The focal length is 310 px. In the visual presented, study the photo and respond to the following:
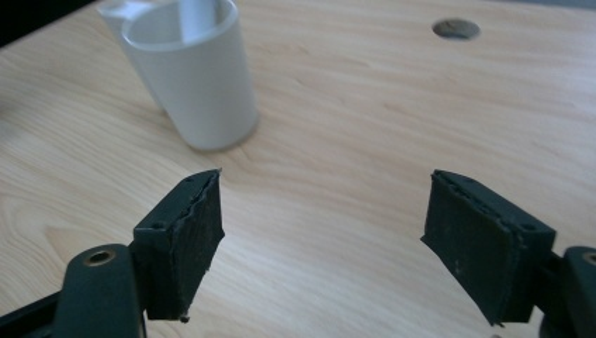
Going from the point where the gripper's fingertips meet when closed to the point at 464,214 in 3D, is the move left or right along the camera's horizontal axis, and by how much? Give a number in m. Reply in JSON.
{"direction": "right", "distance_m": 0.036}

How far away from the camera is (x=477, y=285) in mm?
78

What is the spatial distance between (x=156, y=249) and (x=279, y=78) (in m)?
0.274

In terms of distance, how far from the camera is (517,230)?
0.216ft

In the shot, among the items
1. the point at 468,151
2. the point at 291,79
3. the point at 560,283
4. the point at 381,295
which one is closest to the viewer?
the point at 560,283

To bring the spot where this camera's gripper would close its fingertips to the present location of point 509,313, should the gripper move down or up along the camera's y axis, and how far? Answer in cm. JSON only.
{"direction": "down", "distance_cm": 2.7}

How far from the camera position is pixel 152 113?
30.0 centimetres

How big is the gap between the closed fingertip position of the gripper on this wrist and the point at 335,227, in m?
0.097

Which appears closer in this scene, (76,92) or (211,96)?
(211,96)

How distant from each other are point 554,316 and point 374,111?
0.221m

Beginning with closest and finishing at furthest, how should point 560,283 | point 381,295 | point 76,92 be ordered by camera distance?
point 560,283 < point 381,295 < point 76,92

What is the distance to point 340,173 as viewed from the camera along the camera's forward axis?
0.230 metres

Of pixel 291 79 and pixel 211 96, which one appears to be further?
pixel 291 79

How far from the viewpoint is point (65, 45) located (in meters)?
0.416

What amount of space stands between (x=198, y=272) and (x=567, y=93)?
32.7 cm

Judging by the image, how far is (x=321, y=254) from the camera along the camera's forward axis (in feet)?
0.629

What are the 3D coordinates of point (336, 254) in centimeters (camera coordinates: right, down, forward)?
(2.4, 5.3, 19.1)

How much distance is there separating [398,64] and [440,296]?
229 millimetres

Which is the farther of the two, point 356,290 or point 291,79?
point 291,79

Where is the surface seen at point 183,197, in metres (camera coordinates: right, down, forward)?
(-0.030, 0.008, 0.080)

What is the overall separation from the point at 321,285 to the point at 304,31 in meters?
0.306

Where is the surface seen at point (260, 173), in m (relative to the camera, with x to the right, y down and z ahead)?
(-0.028, 0.004, 0.238)

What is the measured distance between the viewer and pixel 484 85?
0.278 metres

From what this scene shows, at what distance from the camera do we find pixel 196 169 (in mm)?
248

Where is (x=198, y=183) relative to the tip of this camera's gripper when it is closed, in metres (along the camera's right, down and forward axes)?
(-0.038, -0.002, -0.023)

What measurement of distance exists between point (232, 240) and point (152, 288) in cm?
13.7

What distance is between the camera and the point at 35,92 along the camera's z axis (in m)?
0.347
